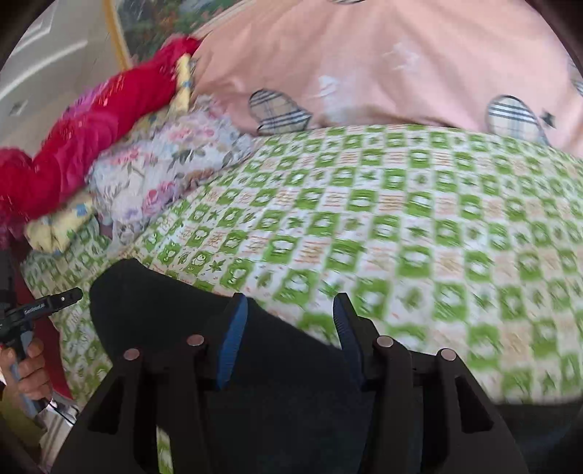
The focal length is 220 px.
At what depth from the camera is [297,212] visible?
31.4 cm

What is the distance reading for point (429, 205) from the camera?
0.250 m

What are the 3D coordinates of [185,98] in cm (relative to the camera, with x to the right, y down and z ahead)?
(-29.1, -39.9, 49.2)

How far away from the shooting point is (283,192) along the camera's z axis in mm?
352

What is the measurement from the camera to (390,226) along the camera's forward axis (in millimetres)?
250

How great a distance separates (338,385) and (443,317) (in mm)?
111

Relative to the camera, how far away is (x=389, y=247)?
0.231m

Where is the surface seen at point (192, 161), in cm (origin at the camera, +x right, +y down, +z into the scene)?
(-22.0, -18.0, 46.0)

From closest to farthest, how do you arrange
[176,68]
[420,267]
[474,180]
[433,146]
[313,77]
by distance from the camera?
[420,267], [474,180], [433,146], [313,77], [176,68]

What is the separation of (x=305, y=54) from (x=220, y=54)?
228 mm

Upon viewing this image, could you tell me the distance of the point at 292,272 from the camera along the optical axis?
251mm

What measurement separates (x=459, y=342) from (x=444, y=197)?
195mm

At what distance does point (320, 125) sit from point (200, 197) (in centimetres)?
29.0

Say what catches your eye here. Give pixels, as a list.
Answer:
- pants (156, 310)

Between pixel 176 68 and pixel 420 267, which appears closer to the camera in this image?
pixel 420 267

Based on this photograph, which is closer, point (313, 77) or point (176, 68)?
point (313, 77)

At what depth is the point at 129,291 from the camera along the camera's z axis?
24.2cm

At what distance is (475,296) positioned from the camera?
6.23 inches
